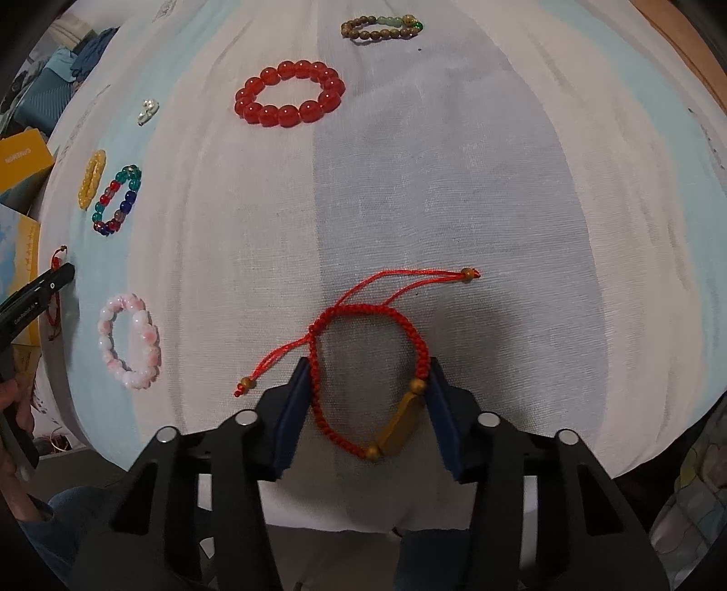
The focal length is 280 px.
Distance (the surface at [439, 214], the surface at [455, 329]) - 5.2 centimeters.
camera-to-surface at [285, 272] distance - 12.5 centimeters.
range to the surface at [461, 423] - 7.4 centimeters.
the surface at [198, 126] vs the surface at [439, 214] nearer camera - The surface at [439, 214].
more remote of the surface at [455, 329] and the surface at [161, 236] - The surface at [161, 236].
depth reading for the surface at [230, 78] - 15.4 centimeters.
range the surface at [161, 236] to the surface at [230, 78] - 14.1 centimeters.
